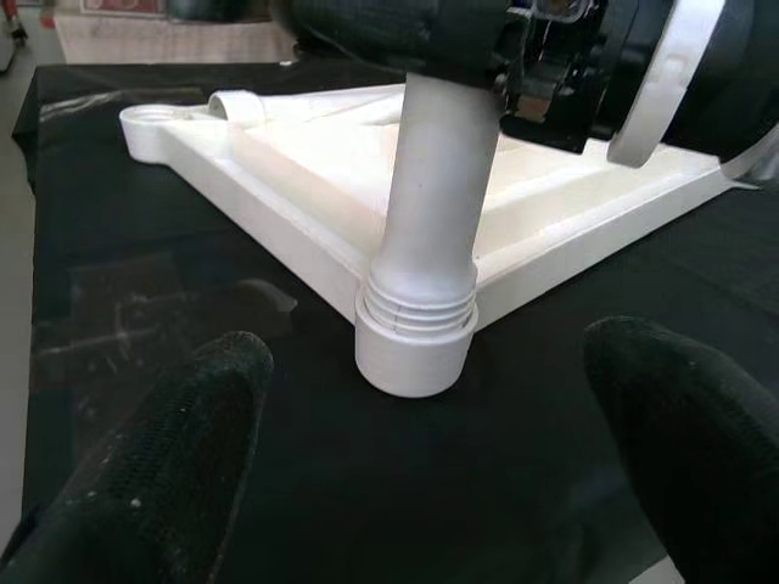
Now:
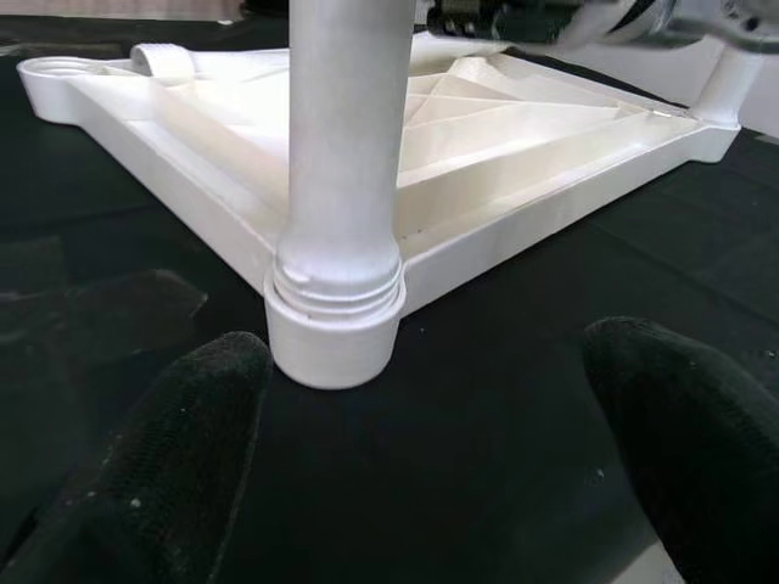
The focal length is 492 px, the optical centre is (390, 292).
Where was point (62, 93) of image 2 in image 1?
[155, 137]
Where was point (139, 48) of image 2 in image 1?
[216, 95]
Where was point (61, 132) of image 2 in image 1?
[151, 170]
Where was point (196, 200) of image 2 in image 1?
[277, 222]
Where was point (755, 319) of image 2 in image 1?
out of view
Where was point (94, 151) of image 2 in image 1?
[181, 181]
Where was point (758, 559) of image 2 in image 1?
on the gripper
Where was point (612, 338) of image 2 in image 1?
on the gripper
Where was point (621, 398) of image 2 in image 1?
on the gripper
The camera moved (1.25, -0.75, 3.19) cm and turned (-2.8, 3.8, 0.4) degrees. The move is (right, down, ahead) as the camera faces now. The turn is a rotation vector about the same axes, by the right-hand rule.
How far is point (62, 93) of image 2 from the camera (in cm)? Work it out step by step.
Same point in image 1: (155, 137)
Lens distortion: small
Corrected for the turn = (155, 137) rotated by (2.8, -3.8, -0.4) degrees = (108, 106)
Parallax in x = 108 - 62 = 46 px
Pixels from centre = 108 - 390 = -282 px
Depth = (focal length * move right - pixels from centre * move ahead) / parallax = (492 * 1.25 - (-282) * 3.19) / 46 = (615 - (-899.58)) / 46 = 1514.58 / 46 = 32.9 cm
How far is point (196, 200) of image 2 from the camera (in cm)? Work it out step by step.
Same point in image 1: (277, 222)
Lens distortion: small
Corrected for the turn = (277, 222) rotated by (2.8, -3.8, -0.4) degrees = (240, 197)
Parallax in x = 240 - 196 = 44 px
Pixels from centre = 240 - 390 = -150 px
Depth = (focal length * move right - pixels from centre * move ahead) / parallax = (492 * 1.25 - (-150) * 3.19) / 44 = (615 - (-478.5)) / 44 = 1093.5 / 44 = 24.9 cm
